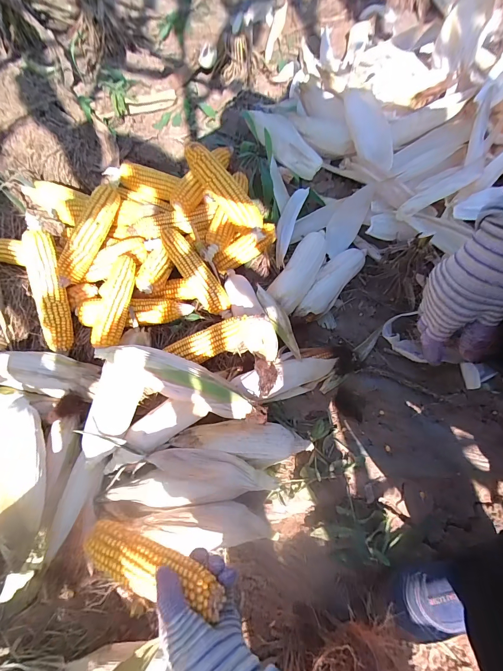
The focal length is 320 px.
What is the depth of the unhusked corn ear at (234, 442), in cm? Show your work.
Endpoints: (171, 439), (312, 449)
Real span ≈ 23.6 cm
Span in the image = √((312 − 171)² + (449 − 439)²) = 141 px
Distance = focal length × real span ÷ span in the image = 320 × 23.6 ÷ 141 = 53.6 cm
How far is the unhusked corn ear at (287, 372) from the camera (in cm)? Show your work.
Endpoints: (246, 392), (337, 356)
Real span ≈ 17.4 cm
Span in the image = √((337 − 246)² + (392 − 356)²) = 98 px
Distance = focal length × real span ÷ span in the image = 320 × 17.4 ÷ 98 = 56.8 cm
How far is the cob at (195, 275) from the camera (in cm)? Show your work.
Endpoints: (165, 227), (222, 312)
Real span ≈ 18.8 cm
Span in the image = √((222 − 165)² + (312 − 227)²) = 102 px
Distance = focal length × real span ÷ span in the image = 320 × 18.8 ÷ 102 = 59.0 cm
